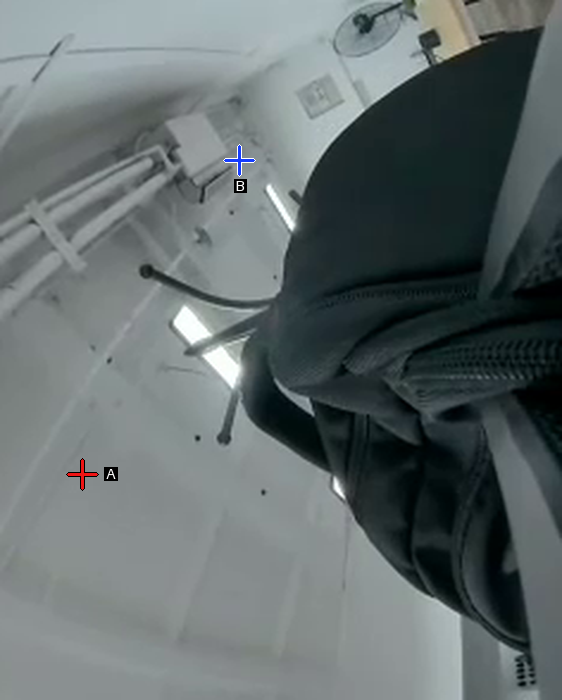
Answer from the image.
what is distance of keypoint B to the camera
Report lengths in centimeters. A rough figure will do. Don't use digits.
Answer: Three hundred sixty-nine centimetres.
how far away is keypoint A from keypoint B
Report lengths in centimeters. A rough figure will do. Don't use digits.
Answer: Three hundred thirty-eight centimetres.
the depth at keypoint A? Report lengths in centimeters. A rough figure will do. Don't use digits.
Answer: Two hundred eight centimetres.
